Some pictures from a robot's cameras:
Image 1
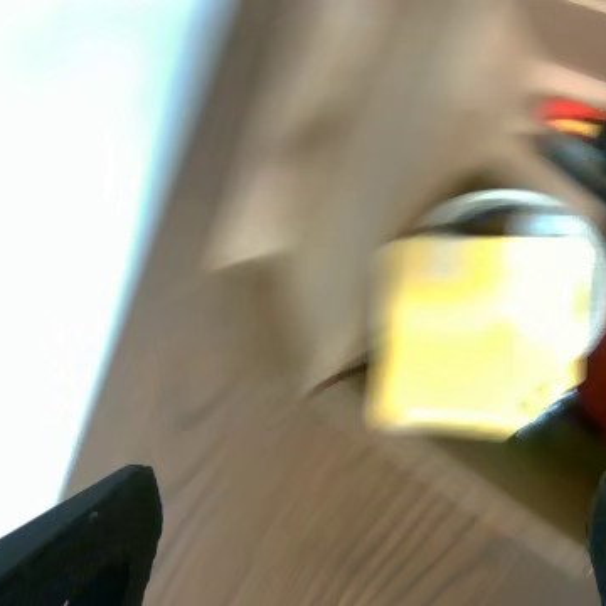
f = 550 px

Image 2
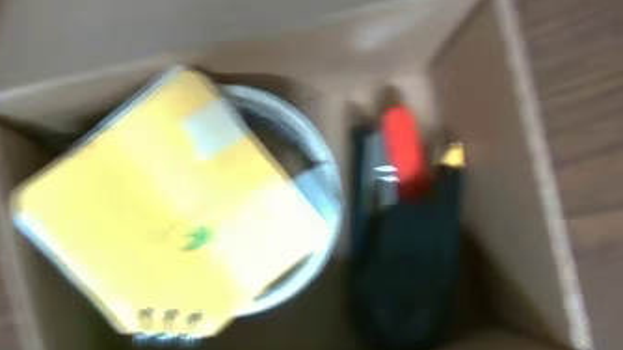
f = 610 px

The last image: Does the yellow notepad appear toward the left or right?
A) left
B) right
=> A
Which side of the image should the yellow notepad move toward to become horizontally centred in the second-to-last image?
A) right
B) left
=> B
